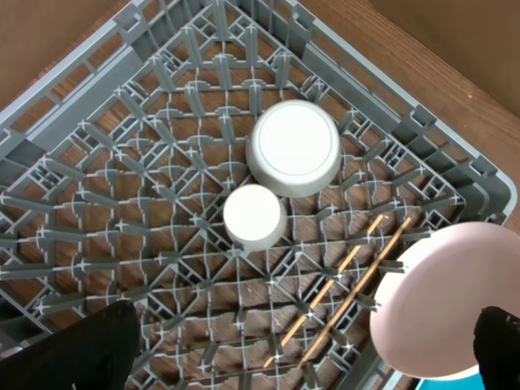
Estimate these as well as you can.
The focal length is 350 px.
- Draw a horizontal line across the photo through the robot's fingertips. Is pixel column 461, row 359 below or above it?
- below
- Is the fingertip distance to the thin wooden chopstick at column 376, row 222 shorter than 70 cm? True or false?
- true
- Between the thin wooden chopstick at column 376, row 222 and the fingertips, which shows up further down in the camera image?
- the fingertips
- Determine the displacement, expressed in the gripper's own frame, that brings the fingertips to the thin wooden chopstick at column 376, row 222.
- 9.0 cm right, 16.7 cm down, 33.6 cm forward
